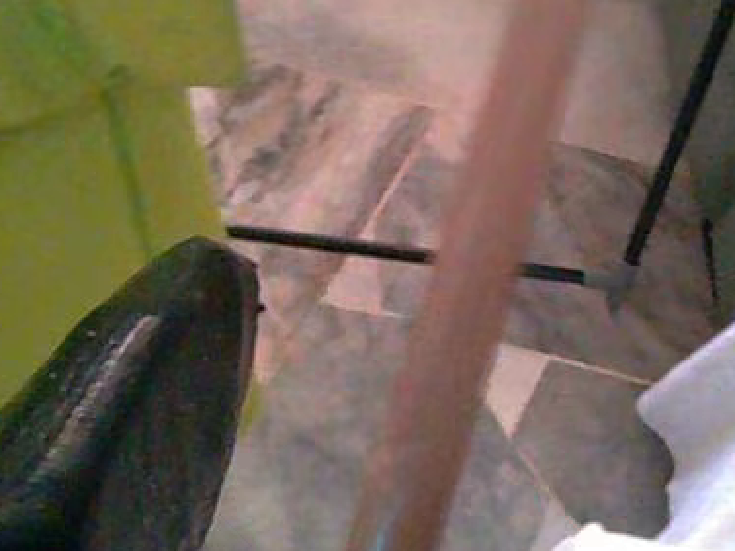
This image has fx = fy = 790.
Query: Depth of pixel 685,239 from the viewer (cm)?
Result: Roughly 93.2 cm from the viewpoint.
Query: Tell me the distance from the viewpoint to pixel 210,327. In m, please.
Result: Close to 0.086 m.
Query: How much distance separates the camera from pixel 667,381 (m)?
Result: It's 0.764 m away.
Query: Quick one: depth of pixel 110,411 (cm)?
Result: I'd say 6.8 cm.
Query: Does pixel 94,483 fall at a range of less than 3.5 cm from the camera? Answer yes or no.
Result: No
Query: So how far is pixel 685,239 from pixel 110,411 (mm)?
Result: ~955 mm
